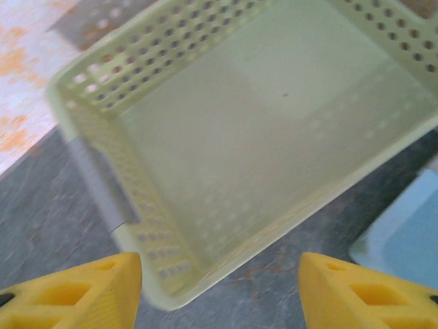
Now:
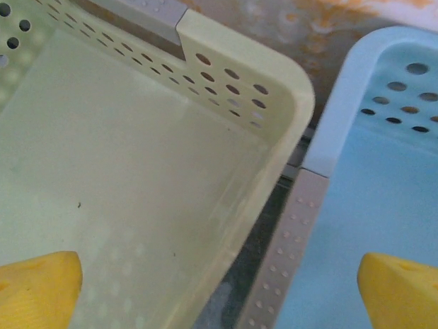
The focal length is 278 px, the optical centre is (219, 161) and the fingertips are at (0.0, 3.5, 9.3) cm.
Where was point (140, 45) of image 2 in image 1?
[394, 1]
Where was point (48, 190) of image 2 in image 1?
[265, 78]
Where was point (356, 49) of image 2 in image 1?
out of view
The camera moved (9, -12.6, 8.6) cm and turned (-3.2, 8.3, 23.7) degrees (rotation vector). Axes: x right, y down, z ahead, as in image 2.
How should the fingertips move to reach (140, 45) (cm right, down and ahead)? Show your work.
Same point in image 1: (394, 1)
Lens distortion: small
Without the rotation = (394, 1) rotated by (3.2, -8.3, -23.7) degrees = (271, -58)
Parallax in x = 271 - 140 = 131 px
Pixels from centre = 271 - 219 = 52 px
Depth = (focal length × move right - pixels from centre × move ahead) / parallax = (278 × 9 - 52 × 8.6) / 131 = (2502 - 447.2) / 131 = 2054.8 / 131 = 15.7 cm
Right of the camera = (x - centre x) × depth / focal length = (140 - 219) × 15.7 / 278 = -4.5 cm
Down from the camera = (y - centre y) × depth / focal length = (45 - 161) × 15.7 / 278 = -6.6 cm
Offset = (right, down, depth) - fingertips = (-4.5, -6.6, 15.7) - (0.0, 3.5, 9.3) = (-4.5, -10.1, 6.4) cm
If I closed now, would that point be between the fingertips? no
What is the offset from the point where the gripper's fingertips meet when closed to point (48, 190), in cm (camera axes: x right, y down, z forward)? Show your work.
Same point in image 1: (265, 78)
Lens distortion: small
Without the rotation = (265, 78) rotated by (3.2, -8.3, -23.7) degrees = (185, 58)
Parallax in x = 185 - 48 = 137 px
Pixels from centre = 185 - 219 = -34 px
Depth = (focal length × move right - pixels from centre × move ahead) / parallax = (278 × 9 - (-34) × 8.6) / 137 = (2502 - (-292.4)) / 137 = 2794.4 / 137 = 20.4 cm
Right of the camera ≈ -12.7 cm
Down from the camera ≈ 2.1 cm
Offset = (right, down, depth) - fingertips = (-12.7, 2.1, 20.4) - (0.0, 3.5, 9.3) = (-12.7, -1.4, 11.1) cm
If I closed now, would that point be between the fingertips? no
